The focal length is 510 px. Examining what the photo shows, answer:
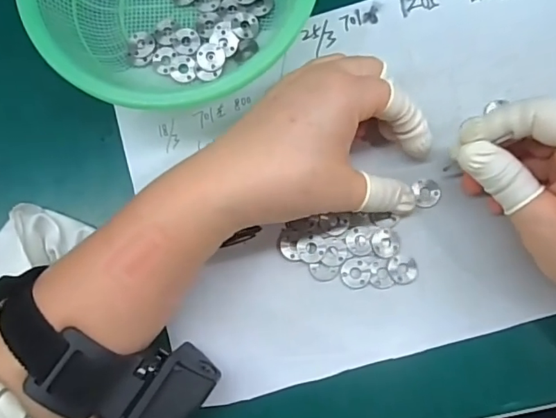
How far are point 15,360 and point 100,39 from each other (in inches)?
7.41

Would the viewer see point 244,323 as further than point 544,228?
Yes

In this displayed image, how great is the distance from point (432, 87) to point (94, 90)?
193mm

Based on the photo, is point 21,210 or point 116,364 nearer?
point 116,364

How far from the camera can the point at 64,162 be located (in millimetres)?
317

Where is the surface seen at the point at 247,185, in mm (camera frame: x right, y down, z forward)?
(-14, -11, 228)

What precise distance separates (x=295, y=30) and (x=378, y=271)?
0.14 meters

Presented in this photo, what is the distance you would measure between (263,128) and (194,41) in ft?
0.36

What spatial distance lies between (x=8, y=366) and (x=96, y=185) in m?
0.12

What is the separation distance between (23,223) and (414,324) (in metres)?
0.23

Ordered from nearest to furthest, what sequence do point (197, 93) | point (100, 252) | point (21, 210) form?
1. point (100, 252)
2. point (197, 93)
3. point (21, 210)

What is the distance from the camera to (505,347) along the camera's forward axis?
0.949 ft

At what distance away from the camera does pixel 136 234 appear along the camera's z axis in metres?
0.23

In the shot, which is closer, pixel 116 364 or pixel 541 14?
pixel 116 364

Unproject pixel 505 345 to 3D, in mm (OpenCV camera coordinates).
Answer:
(129, 77, 290)

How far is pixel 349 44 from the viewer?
31.1cm

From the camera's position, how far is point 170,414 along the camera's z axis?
0.25 m

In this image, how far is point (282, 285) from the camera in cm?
29.4

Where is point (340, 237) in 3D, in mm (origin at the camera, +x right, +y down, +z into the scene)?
(36, 16, 293)

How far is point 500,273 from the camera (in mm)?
280

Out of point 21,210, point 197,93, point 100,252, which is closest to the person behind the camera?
point 100,252

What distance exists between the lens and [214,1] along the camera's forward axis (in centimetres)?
31.6

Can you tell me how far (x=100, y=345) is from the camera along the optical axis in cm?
23.0
